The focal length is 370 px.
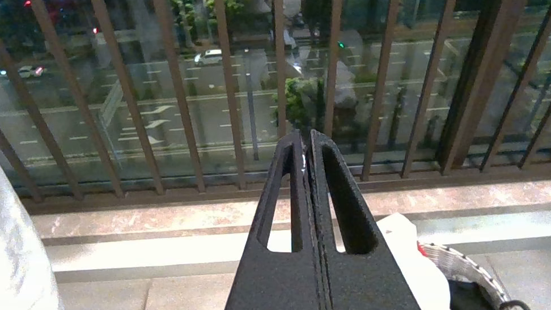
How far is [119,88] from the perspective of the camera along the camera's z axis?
3.041 feet

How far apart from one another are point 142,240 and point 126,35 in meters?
0.69

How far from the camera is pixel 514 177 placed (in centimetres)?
117.8

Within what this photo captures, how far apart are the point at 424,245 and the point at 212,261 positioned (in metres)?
0.69

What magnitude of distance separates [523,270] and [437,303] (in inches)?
28.53

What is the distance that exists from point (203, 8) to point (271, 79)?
23.7 centimetres

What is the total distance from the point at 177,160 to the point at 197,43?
392mm

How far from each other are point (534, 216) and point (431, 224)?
0.35 meters

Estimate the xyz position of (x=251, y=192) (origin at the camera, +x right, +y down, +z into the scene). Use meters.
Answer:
(-0.078, 0.119, 1.155)

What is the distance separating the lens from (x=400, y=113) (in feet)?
3.44

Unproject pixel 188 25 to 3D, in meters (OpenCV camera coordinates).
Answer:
(-0.197, -0.291, 0.823)

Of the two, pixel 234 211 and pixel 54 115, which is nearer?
pixel 54 115

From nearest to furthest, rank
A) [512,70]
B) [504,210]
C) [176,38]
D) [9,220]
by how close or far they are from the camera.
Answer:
[9,220] → [176,38] → [512,70] → [504,210]

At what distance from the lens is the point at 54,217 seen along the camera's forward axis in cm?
115.4

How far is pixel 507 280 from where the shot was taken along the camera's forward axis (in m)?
1.24

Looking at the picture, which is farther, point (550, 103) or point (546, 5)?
point (550, 103)

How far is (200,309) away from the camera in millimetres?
1209

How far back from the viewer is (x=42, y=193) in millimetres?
1152

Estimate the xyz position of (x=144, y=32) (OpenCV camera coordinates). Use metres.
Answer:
(-0.298, -0.278, 0.828)

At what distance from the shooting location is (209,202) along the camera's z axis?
1173 mm

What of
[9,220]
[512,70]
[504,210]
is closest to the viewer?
[9,220]

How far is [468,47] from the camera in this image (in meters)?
0.93
